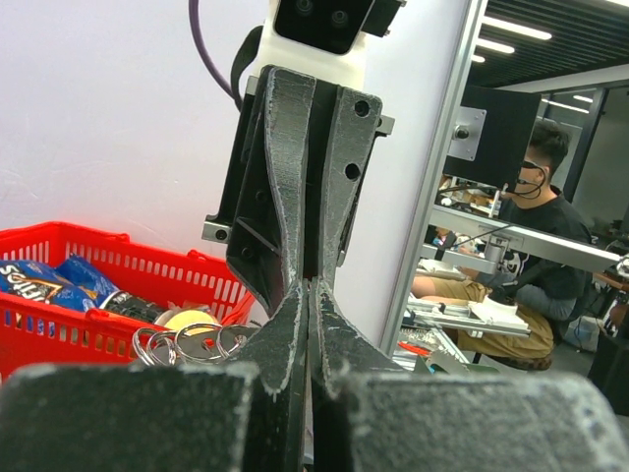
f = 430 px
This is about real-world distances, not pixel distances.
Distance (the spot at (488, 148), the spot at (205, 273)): 67.2 cm
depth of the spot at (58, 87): 77.2 cm
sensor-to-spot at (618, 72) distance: 429.0 cm
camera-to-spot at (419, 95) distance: 82.5 cm
